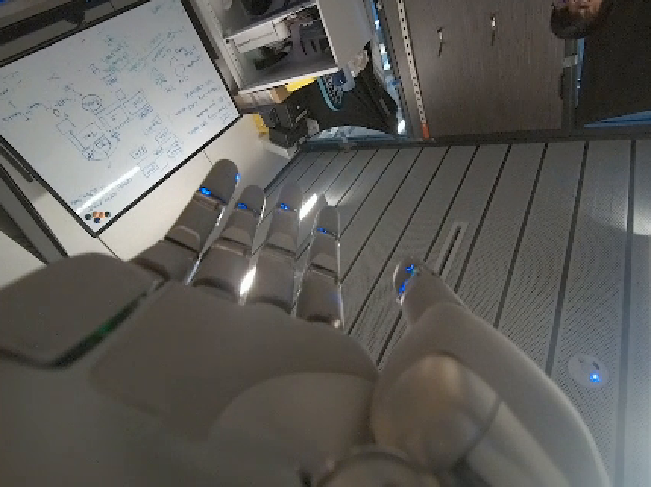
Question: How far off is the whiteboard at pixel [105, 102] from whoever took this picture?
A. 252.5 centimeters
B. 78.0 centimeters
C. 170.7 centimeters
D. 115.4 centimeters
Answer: C.

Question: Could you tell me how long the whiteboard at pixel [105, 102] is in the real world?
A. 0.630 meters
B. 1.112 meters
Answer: B.

